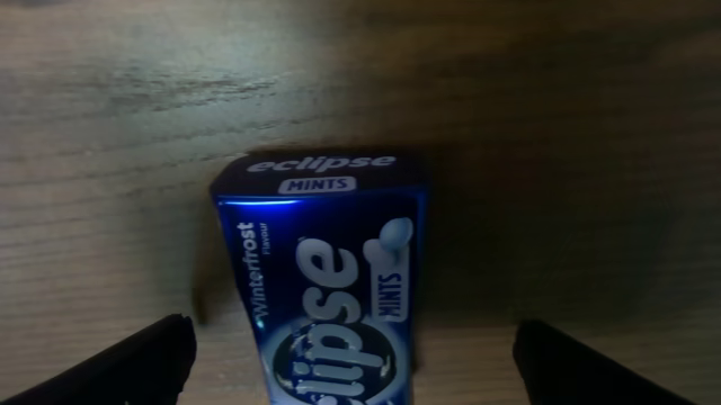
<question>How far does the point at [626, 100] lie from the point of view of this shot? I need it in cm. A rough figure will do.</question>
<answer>about 8 centimetres</answer>
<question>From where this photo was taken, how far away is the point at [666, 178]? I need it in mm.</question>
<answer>about 86 millimetres</answer>
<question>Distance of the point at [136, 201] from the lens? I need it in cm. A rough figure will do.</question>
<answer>about 9 centimetres</answer>
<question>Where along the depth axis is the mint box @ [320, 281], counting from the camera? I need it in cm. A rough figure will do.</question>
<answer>about 7 centimetres</answer>
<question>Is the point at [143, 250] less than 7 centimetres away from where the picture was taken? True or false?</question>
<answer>false</answer>
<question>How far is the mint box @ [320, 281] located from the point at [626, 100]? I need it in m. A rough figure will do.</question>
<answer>about 0.08 metres</answer>
